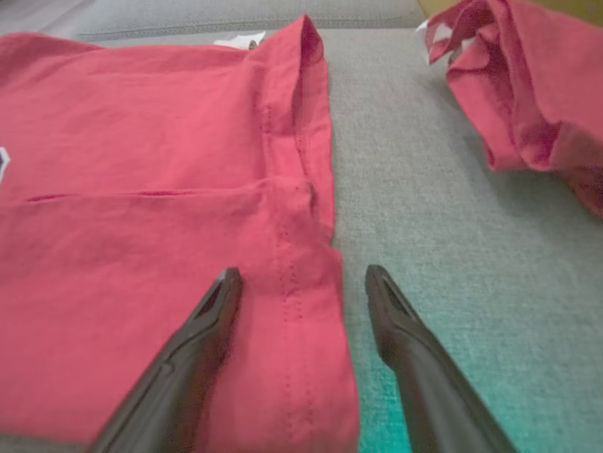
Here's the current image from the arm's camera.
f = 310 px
### Less than 8.5 centimeters from the camera: is that where the grey sofa @ (461, 284) is? Answer yes or no.
No.

### Less than 6.9 centimeters from the camera: is that where the red jersey @ (83, 296) is? Answer yes or no.
No.

### Less than 20 centimeters from the camera: is that where the spot at (384, 389) is? Answer yes or no.
Yes.

### Less than 8.4 centimeters from the camera: is that where the spot at (170, 227) is? Answer yes or no.
No.

### Less than 30 centimeters from the camera: is that where the spot at (338, 177) is? Answer yes or no.
Yes.

